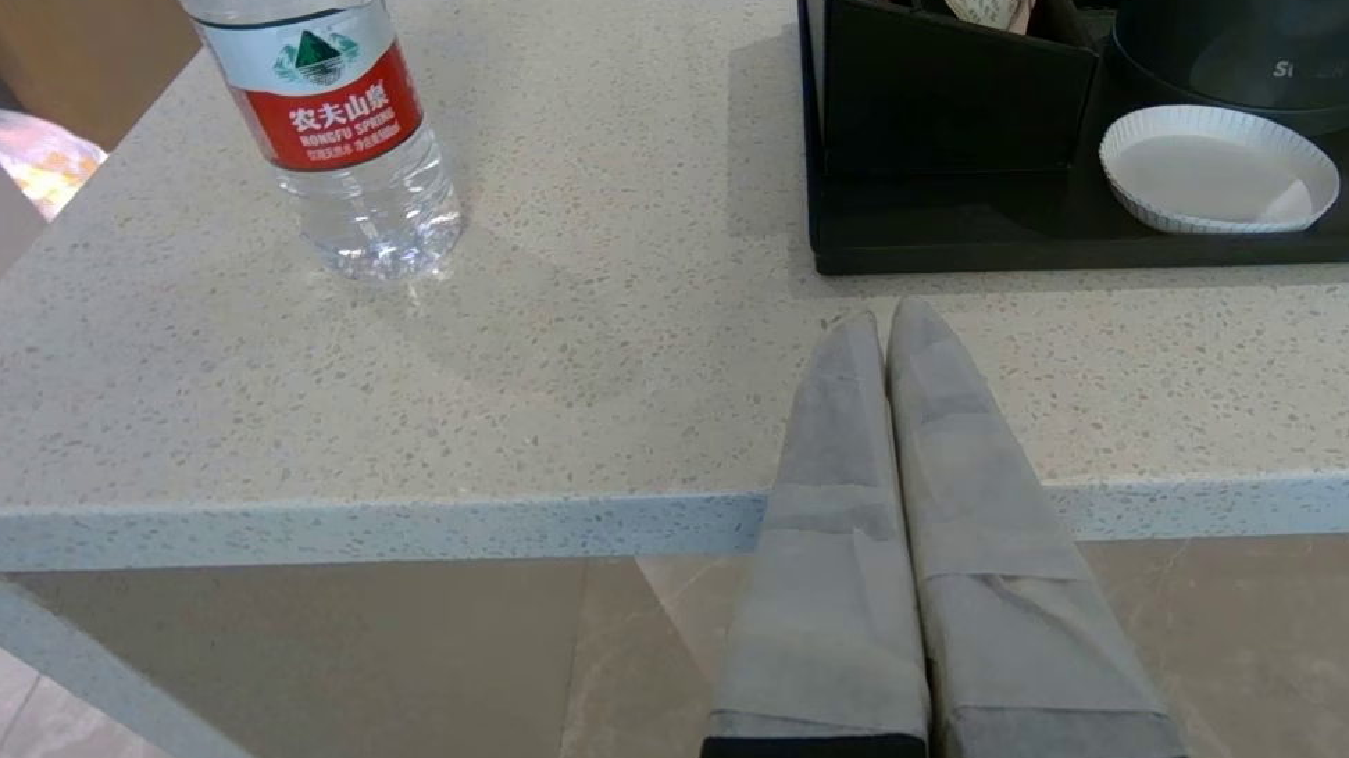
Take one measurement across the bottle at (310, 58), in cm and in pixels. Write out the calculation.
Real size ≈ 5.8 cm
Edges: (233, 94), (390, 23)
Size in pixels = sqrt((390 - 233)^2 + (94 - 23)^2) = 172 px
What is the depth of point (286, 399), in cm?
33.9
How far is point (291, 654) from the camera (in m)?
0.533
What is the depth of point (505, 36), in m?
0.522
